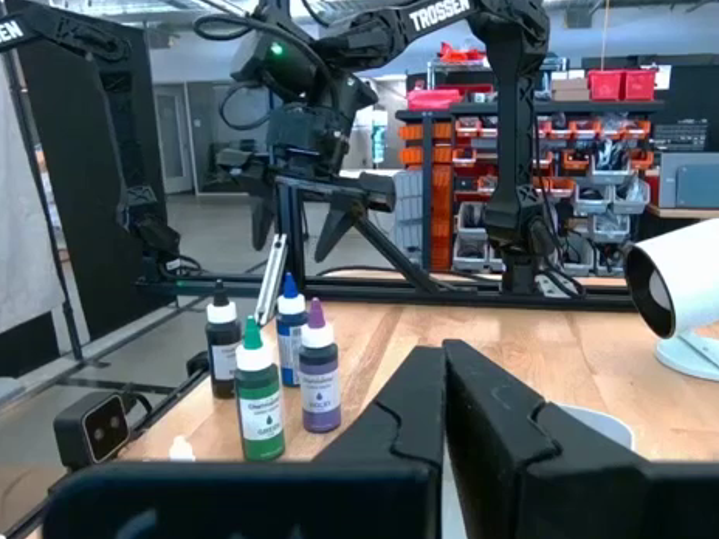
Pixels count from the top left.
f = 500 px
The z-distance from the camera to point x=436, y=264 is 2.73m.
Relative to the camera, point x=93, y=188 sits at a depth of 2.92m.
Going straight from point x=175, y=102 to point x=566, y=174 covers 3.73m.
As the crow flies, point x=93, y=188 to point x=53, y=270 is 0.50m.
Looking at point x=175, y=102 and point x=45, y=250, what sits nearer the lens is point x=45, y=250.
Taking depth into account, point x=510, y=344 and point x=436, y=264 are 2.14m apart.
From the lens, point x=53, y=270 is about 2.75m away.
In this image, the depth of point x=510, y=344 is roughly 0.61m.
